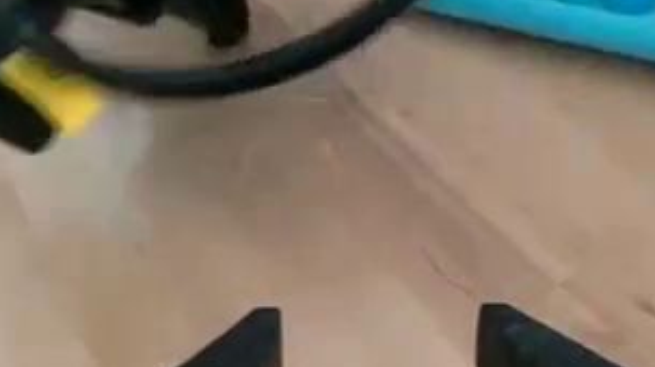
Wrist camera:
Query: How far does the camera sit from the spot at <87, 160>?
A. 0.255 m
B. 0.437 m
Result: A
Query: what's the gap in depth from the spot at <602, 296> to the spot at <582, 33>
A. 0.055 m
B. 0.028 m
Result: A
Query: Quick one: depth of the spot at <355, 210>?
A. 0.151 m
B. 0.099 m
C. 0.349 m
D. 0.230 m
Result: D
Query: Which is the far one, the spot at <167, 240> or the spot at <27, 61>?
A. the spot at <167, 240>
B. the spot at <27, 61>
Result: A
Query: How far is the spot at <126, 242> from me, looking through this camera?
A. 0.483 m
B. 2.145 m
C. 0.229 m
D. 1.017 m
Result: C
